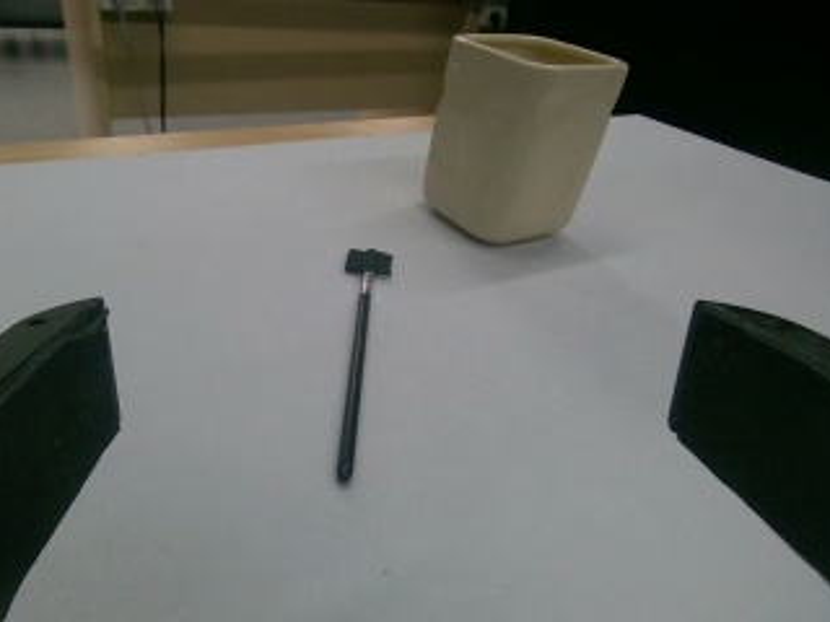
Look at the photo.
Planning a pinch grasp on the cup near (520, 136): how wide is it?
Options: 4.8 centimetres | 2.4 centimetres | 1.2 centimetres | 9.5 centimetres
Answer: 9.5 centimetres
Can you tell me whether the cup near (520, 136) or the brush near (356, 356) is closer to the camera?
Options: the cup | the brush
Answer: the brush
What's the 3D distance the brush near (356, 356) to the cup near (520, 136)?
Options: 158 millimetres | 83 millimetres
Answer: 158 millimetres
